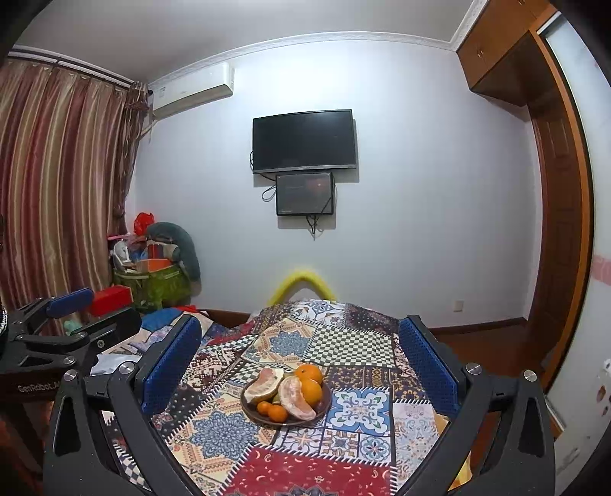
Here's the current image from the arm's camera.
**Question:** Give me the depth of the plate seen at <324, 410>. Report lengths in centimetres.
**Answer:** About 38.4 cm.

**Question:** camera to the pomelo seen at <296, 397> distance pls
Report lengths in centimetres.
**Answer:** Around 39.4 cm.

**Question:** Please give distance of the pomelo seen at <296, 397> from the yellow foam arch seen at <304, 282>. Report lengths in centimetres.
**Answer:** approx 132.0 cm

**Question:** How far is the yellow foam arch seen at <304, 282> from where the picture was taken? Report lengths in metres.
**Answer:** The depth is 1.712 m.

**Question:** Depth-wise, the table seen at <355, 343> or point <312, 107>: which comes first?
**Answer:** The table seen at <355, 343>, I think.

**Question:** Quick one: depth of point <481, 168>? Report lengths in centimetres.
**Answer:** Close to 131.7 cm.

